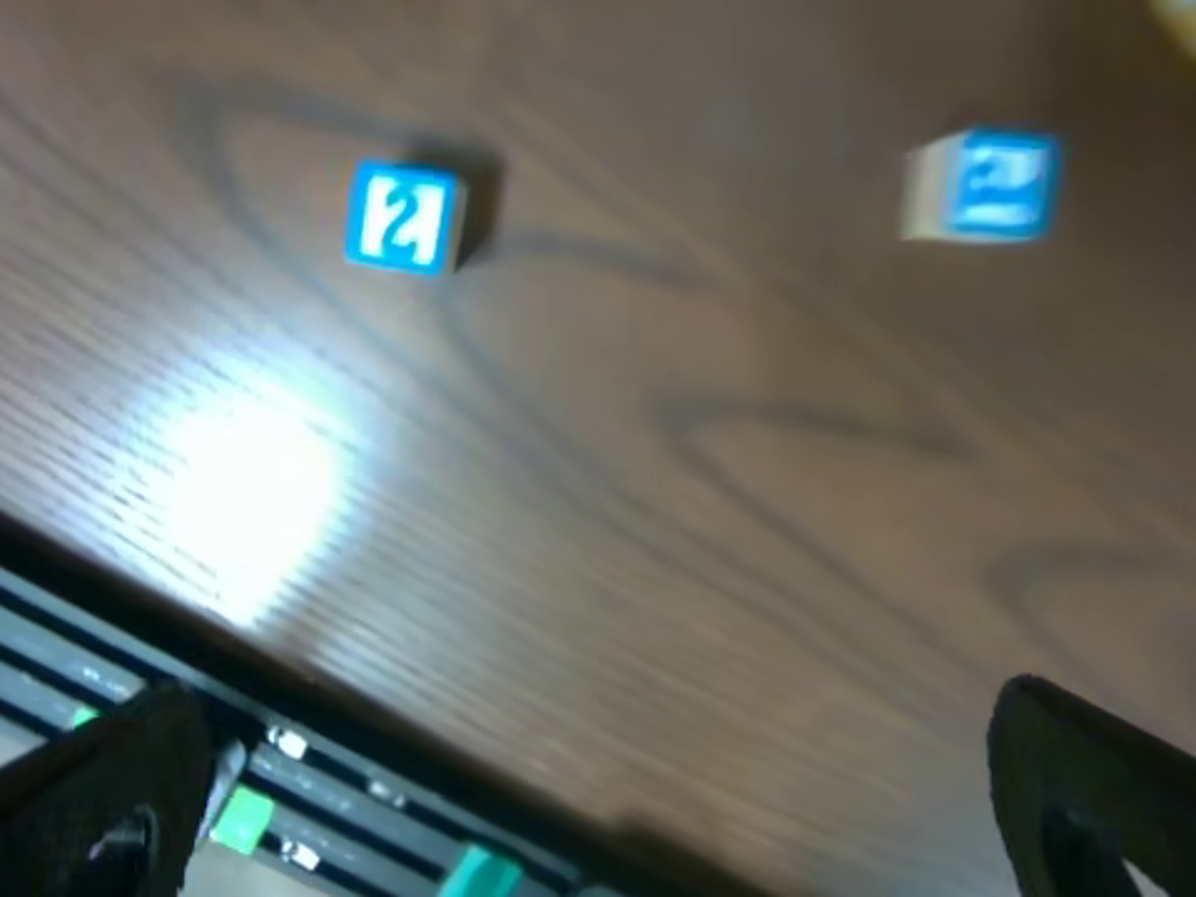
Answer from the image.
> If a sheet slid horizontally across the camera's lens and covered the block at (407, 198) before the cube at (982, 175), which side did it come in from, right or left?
left
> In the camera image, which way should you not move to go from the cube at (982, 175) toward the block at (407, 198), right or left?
right
